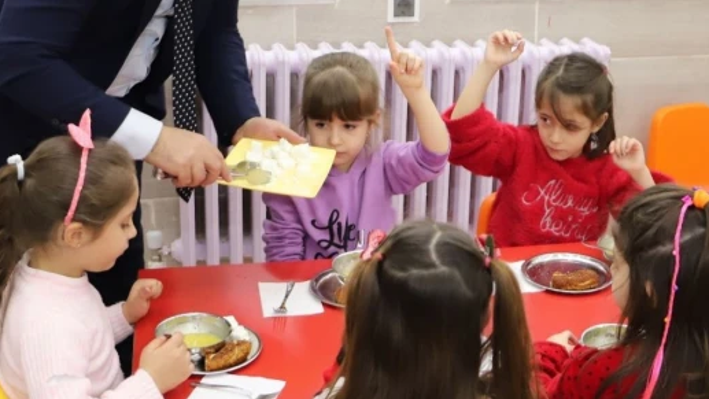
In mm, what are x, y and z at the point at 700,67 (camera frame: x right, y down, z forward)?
(1165, -444, 3502)

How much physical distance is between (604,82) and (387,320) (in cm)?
129

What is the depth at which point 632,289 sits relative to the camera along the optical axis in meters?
1.67

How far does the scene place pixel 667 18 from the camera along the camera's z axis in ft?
11.2

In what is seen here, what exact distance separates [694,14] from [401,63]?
1485mm

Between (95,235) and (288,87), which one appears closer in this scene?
(95,235)

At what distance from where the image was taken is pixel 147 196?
3.27m

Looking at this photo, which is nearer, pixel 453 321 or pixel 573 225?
pixel 453 321

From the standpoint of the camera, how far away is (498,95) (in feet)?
10.9

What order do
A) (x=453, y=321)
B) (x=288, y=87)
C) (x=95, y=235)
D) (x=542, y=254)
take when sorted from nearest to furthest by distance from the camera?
(x=453, y=321) → (x=95, y=235) → (x=542, y=254) → (x=288, y=87)

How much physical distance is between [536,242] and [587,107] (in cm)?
37

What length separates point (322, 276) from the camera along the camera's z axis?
85.2 inches

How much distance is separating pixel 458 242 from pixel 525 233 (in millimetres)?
1160

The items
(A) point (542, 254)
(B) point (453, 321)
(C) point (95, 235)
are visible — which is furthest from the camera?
(A) point (542, 254)

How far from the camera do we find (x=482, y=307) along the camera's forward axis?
1.53 metres

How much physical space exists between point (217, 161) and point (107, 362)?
437 mm

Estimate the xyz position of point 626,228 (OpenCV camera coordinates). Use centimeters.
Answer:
(44, 5, 170)

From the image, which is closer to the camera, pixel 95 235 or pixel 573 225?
pixel 95 235

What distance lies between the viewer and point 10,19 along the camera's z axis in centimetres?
192

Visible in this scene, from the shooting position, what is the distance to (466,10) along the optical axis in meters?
3.26

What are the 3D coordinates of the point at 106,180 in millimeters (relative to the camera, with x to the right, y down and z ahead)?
(-436, -34, 1824)

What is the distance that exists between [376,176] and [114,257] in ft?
2.81

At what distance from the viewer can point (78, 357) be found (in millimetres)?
1761
